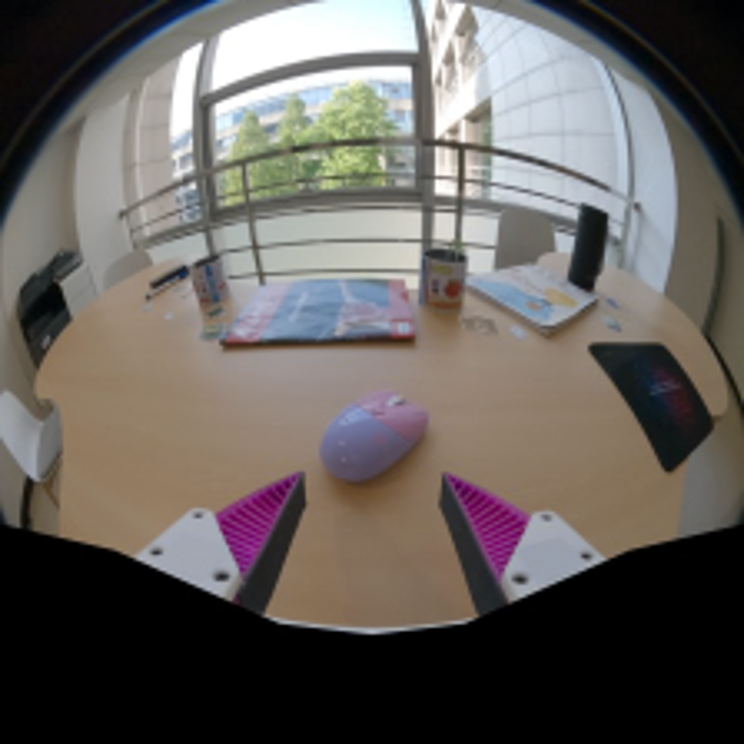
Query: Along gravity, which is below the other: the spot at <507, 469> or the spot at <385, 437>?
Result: The one that's lower is the spot at <507, 469>.
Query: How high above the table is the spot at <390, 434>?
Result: Measured up from the table, the spot at <390, 434> is at 3.0 cm.
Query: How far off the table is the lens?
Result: The camera is 21.4 cm above the table.
